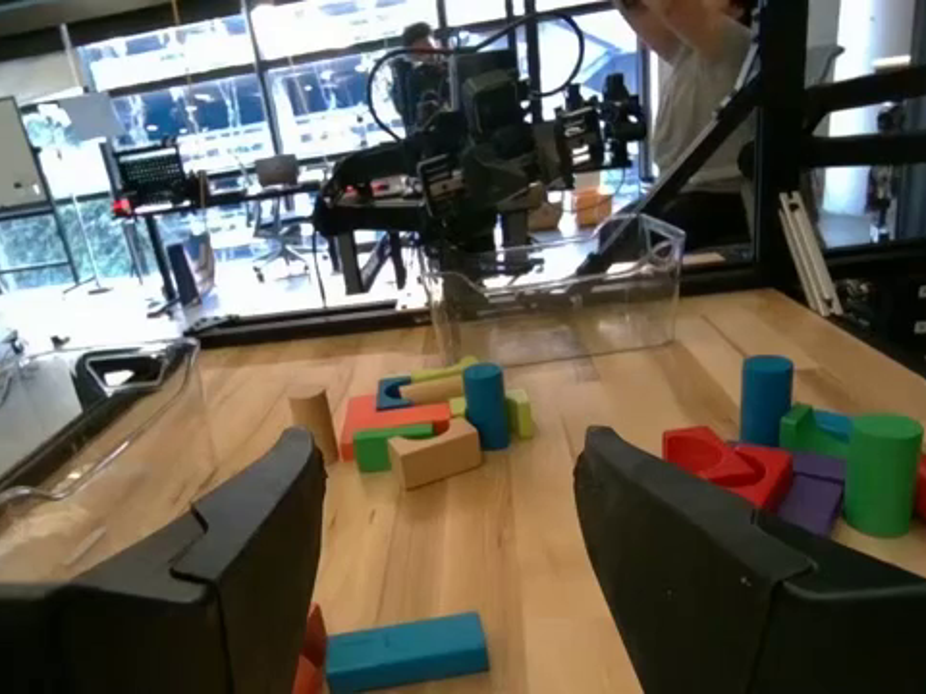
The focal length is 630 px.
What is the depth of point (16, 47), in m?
3.299
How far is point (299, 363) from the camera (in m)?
0.660
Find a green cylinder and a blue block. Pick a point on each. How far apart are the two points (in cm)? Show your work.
Green cylinder: pixel (888, 434), depth ≈ 30.1 cm
Blue block: pixel (433, 648), depth ≈ 27.5 cm
Gap across the image ≈ 24.1 cm
Depth gap = 30.1 − 27.5 = 2.6 cm
Total distance = √(gap across the image² + depth gap²) = √(24.1² + 2.6²) = 24.2 cm
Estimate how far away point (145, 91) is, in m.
3.173
